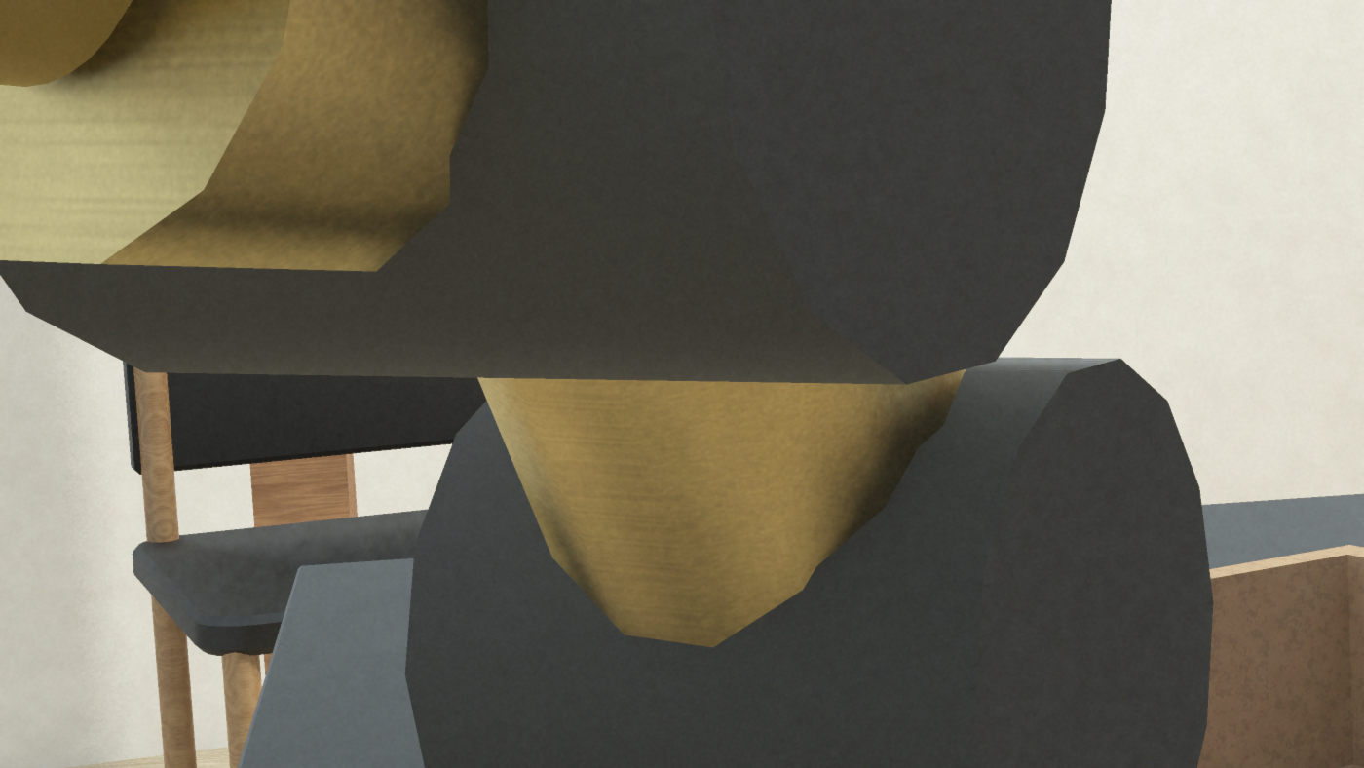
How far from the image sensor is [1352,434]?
414.7cm

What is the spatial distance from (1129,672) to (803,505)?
79 mm

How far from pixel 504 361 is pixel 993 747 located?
0.491 feet

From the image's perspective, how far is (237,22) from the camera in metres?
0.276

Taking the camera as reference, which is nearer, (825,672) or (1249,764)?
(825,672)

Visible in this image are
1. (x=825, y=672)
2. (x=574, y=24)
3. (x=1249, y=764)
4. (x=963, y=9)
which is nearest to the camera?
(x=574, y=24)

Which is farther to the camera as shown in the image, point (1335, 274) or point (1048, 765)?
point (1335, 274)

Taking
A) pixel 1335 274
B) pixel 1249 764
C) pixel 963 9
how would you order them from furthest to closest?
pixel 1335 274
pixel 1249 764
pixel 963 9

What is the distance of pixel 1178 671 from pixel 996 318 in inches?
7.98

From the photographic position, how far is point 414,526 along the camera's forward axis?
2.463 m

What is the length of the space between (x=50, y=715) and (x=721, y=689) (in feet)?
10.617

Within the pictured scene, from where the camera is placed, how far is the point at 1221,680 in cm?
93.0

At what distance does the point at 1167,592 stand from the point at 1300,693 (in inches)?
17.82

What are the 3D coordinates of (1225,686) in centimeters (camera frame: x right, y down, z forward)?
(17.8, 9.9, 93.1)

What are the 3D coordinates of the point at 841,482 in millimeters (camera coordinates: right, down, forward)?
(26, 16, 460)

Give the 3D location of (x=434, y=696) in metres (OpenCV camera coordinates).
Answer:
(-0.044, 0.055, 0.503)

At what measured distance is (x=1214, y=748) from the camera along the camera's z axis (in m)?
0.930

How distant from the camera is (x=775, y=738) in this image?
46.8 centimetres

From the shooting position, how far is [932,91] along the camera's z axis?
1.046 ft

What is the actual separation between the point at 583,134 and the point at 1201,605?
10.64 inches

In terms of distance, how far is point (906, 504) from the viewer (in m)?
0.463

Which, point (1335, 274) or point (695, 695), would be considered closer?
point (695, 695)

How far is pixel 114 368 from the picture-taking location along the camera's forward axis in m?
3.570
